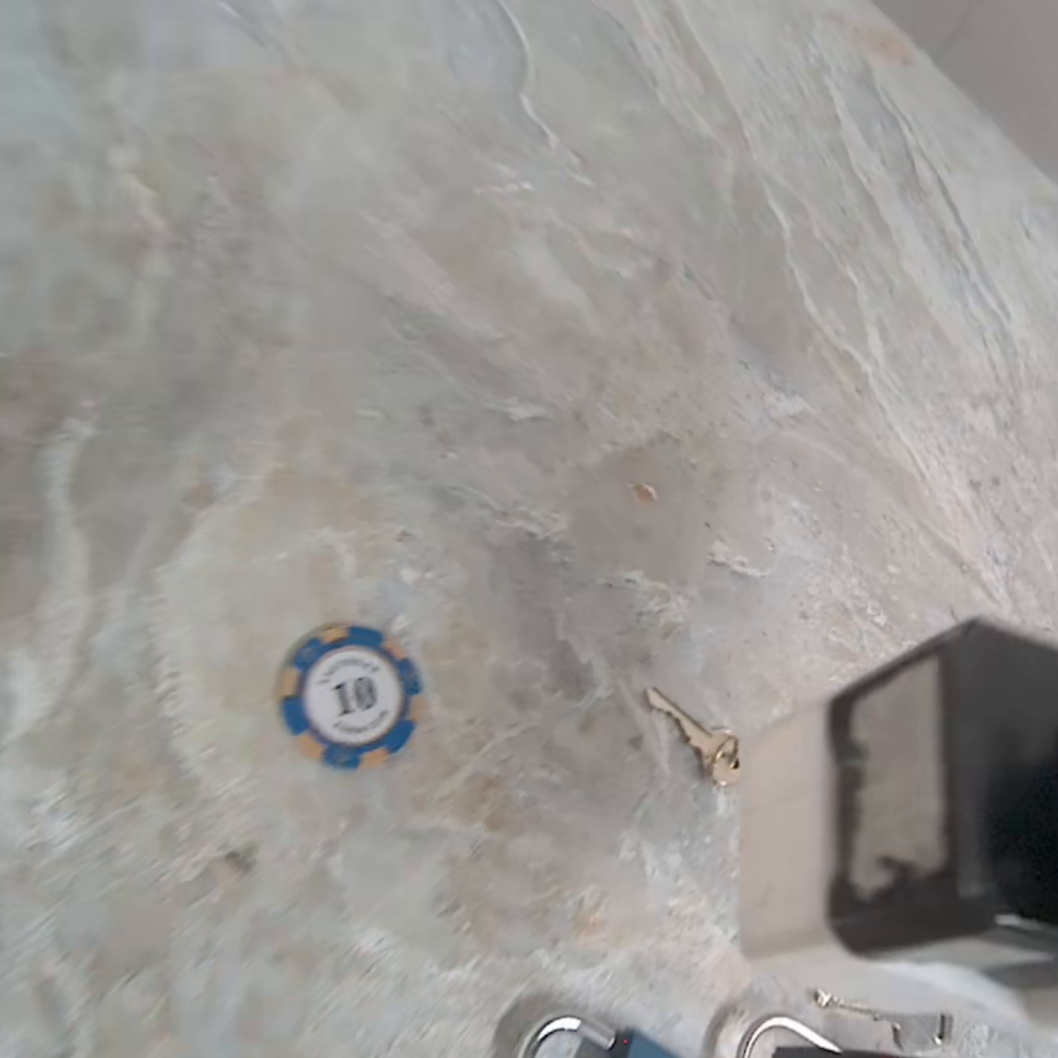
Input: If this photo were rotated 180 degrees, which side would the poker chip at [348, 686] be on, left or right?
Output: Right.
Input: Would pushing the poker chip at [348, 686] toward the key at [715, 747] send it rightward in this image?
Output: Yes.
